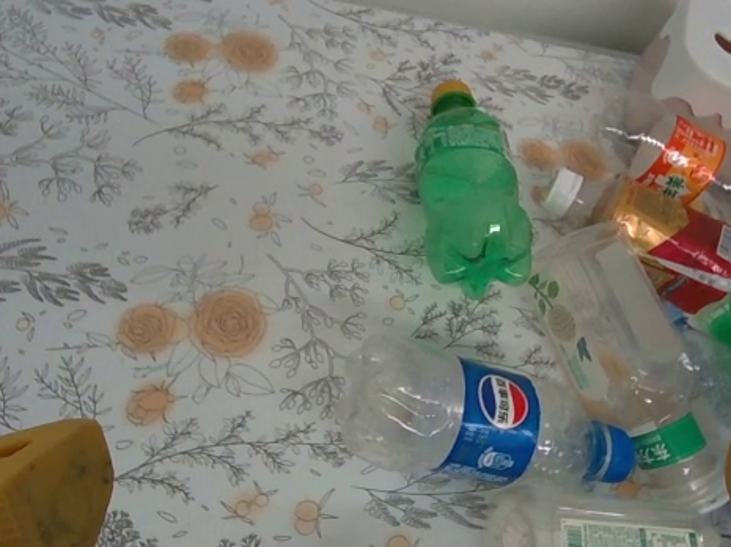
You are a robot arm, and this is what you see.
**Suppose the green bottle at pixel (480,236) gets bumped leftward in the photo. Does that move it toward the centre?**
yes

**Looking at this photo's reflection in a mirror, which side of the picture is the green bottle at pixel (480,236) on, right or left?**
left

